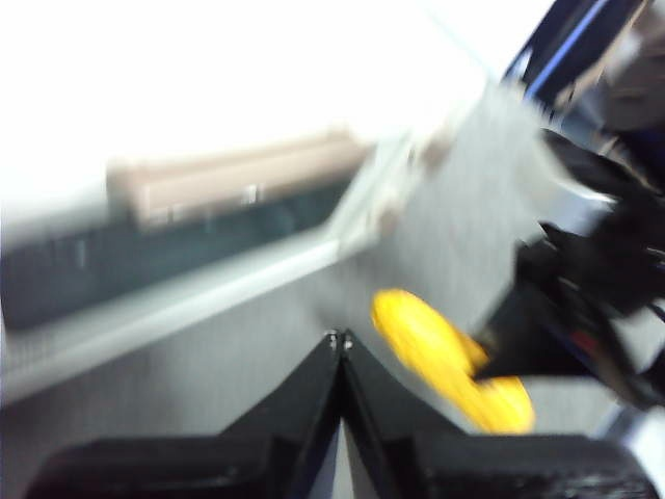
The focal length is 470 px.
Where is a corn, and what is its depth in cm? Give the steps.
Position in the image: (436, 348)
Edges: (431, 387), (472, 340)
Size in pixels = √((472 - 431)² + (387 - 340)²) = 62 px
Physical size ≈ 3.8 cm
Distance from the camera = focal length × physical size / size in pixels = 470 × 3.8 / 62 = 28.8 cm
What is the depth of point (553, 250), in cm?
26.3
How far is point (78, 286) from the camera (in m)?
0.241
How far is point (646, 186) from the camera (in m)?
0.212
